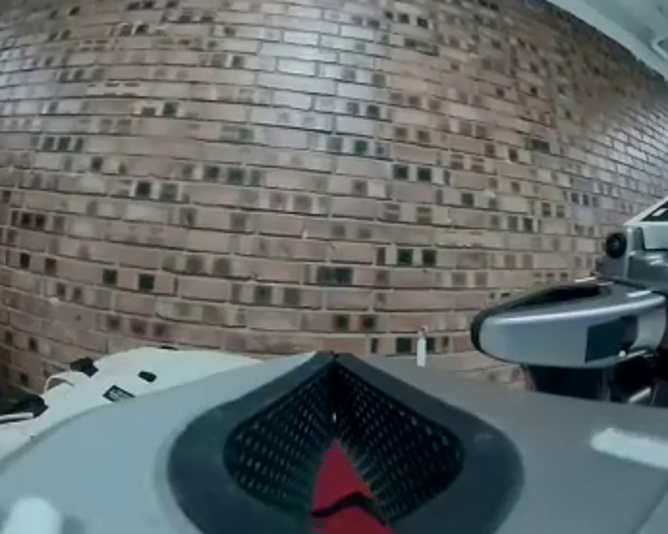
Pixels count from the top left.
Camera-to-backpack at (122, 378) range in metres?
0.403 meters
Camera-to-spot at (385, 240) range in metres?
0.788 meters
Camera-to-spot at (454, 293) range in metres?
0.825 meters
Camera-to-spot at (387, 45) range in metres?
0.781 meters
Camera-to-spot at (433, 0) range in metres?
0.812 meters
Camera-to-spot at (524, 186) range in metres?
0.865 meters
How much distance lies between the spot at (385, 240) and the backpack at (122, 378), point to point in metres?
0.662 meters
